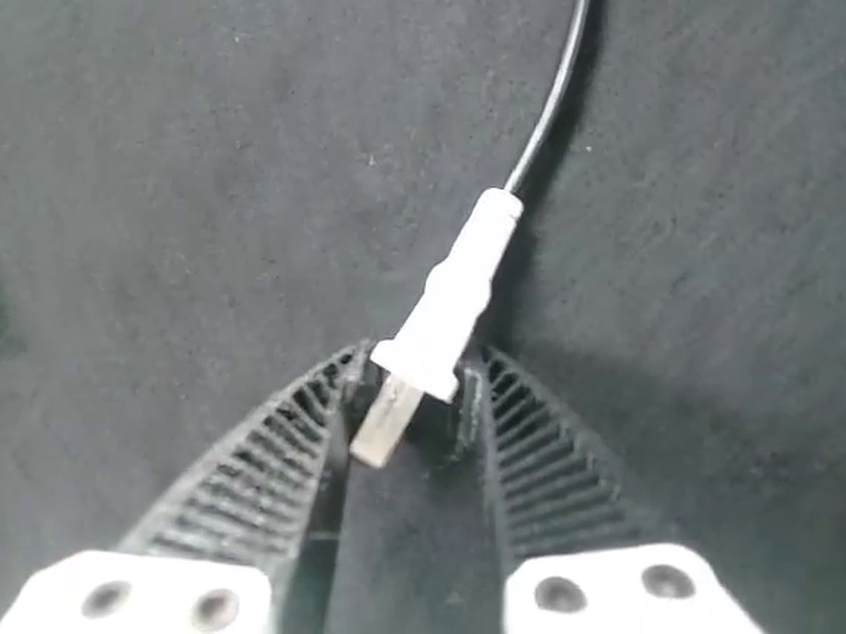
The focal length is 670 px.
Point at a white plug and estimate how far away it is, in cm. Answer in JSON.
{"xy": [419, 358], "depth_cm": 11.4}
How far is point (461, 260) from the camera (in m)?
0.117
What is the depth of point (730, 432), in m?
0.116
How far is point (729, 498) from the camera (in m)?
0.114
